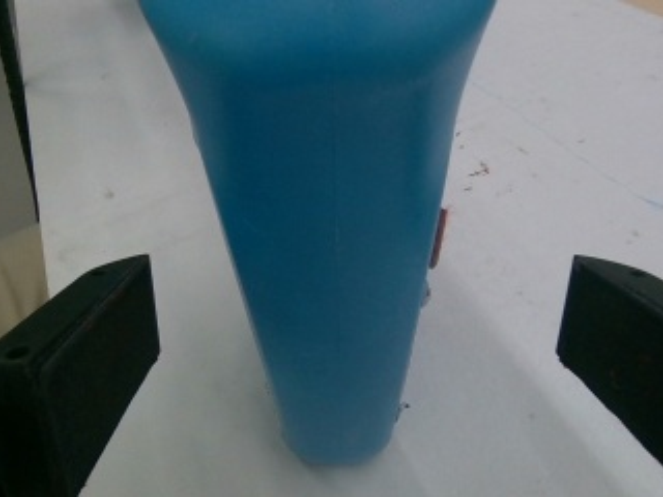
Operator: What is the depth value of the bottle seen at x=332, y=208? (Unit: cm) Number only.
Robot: 6.6
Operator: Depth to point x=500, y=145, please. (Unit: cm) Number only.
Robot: 28.4
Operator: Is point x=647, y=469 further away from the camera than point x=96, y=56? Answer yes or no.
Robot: No
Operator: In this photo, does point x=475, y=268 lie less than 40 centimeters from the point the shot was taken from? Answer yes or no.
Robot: Yes
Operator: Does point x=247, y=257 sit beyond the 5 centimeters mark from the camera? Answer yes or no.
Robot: Yes
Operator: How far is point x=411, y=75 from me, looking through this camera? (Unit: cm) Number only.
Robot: 5.2
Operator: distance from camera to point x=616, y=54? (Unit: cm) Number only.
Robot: 35.6
